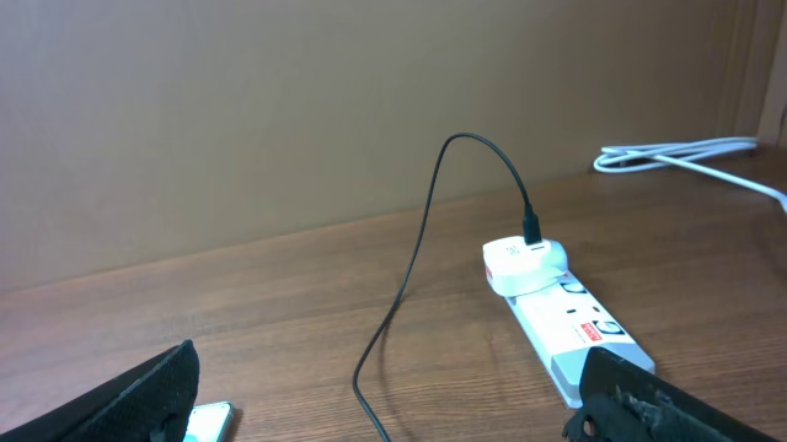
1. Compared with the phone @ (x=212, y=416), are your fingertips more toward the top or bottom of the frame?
top
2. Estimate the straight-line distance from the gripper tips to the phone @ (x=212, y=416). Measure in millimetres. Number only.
305
